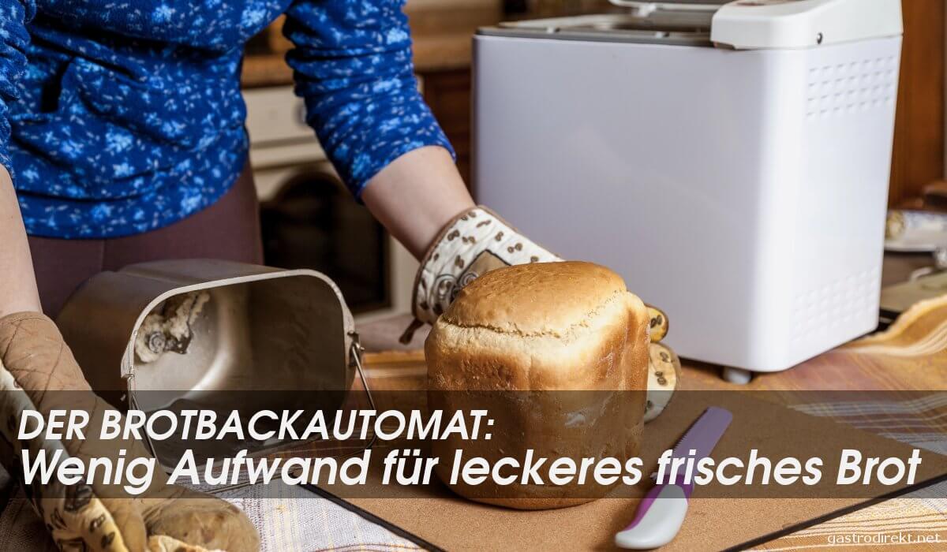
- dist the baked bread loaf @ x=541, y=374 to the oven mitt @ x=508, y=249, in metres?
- 0.20 m
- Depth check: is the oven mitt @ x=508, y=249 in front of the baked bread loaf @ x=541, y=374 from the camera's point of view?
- No
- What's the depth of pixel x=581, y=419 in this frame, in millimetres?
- 881 mm
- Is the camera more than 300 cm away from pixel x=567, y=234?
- No
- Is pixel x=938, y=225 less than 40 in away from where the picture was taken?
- No
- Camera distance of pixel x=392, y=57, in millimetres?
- 1188 mm
